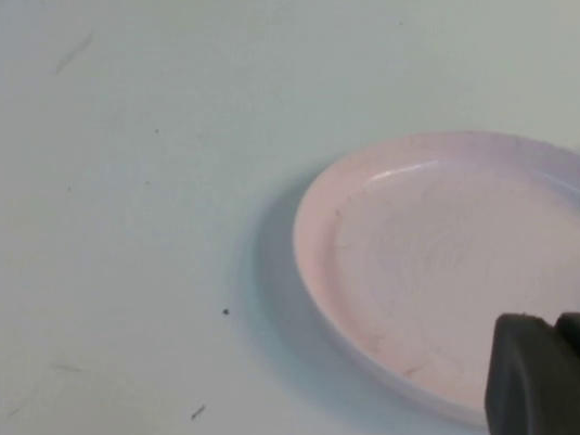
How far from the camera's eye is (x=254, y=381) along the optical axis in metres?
0.259

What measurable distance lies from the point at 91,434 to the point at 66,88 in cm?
27.2

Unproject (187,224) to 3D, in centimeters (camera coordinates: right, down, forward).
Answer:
(-5.2, 0.3, 33.3)

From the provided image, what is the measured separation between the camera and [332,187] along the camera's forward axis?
336 millimetres

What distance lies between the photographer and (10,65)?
0.470 meters

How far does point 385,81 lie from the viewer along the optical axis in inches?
17.68

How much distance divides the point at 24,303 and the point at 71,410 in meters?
0.066

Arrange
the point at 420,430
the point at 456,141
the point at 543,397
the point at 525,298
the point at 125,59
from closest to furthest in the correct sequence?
the point at 543,397 < the point at 420,430 < the point at 525,298 < the point at 456,141 < the point at 125,59

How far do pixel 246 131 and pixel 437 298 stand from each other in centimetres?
16.8

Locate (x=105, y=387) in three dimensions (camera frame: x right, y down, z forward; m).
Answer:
(-0.072, 0.067, 0.257)

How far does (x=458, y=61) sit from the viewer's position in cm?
47.2

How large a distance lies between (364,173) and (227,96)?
5.17 inches

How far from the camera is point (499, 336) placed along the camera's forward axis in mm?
108

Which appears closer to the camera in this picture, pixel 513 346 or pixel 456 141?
pixel 513 346

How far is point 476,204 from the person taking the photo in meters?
0.342

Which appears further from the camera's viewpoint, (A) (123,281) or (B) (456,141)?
(B) (456,141)

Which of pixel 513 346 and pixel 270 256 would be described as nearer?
pixel 513 346

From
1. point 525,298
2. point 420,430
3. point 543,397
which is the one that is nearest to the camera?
point 543,397

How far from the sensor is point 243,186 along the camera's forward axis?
0.358 meters

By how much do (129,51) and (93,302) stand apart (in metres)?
0.253

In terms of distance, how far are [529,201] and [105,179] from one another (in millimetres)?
228

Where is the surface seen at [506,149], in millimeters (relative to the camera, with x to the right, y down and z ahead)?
(119, -37, 360)

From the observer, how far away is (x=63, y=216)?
339 mm
